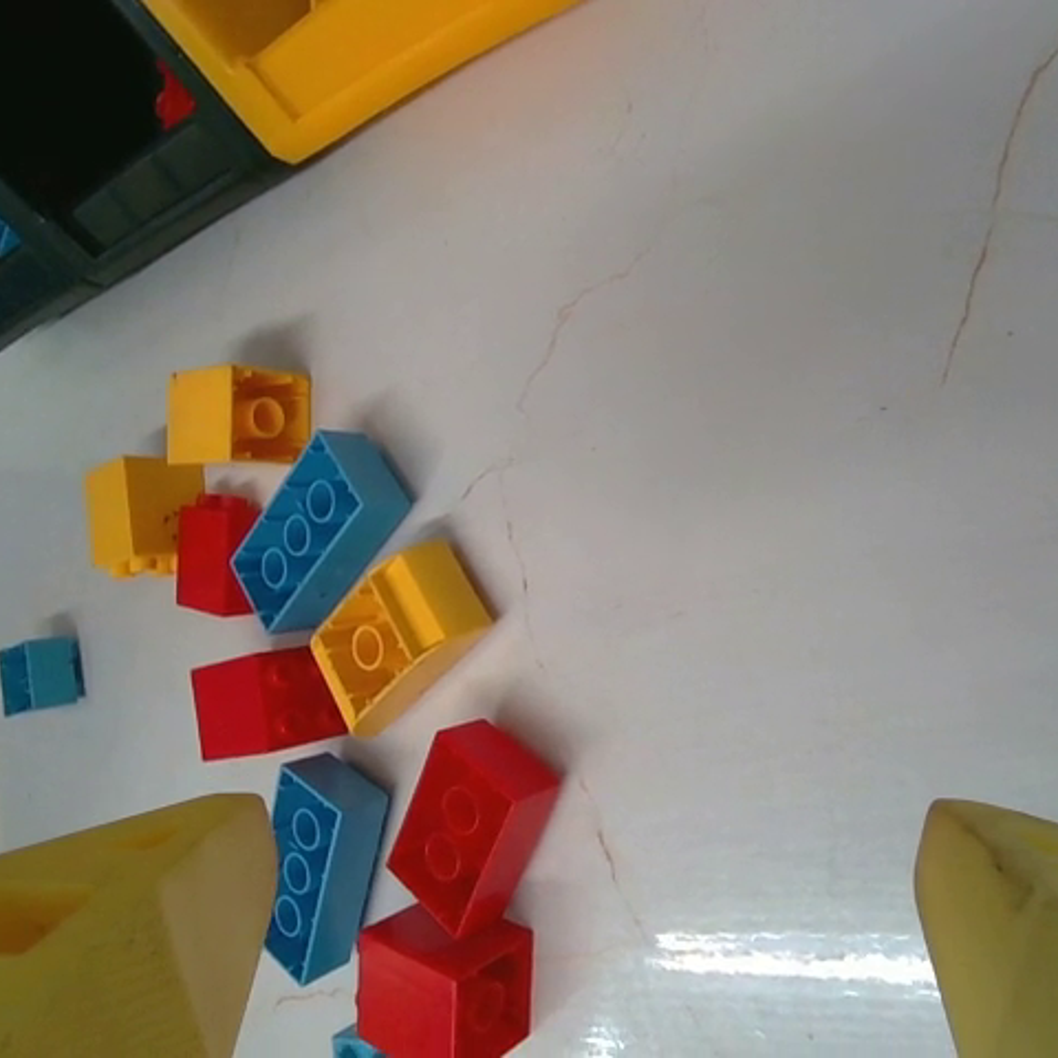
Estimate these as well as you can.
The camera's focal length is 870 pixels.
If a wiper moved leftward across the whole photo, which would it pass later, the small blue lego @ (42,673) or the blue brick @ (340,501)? The small blue lego
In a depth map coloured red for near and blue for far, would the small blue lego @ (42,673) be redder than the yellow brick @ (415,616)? No
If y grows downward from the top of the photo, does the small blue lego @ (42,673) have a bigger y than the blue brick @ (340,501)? Yes
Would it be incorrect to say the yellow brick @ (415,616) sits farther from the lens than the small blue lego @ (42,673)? Yes
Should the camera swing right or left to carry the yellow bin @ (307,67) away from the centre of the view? Right
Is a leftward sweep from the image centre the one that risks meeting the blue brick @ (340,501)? Yes
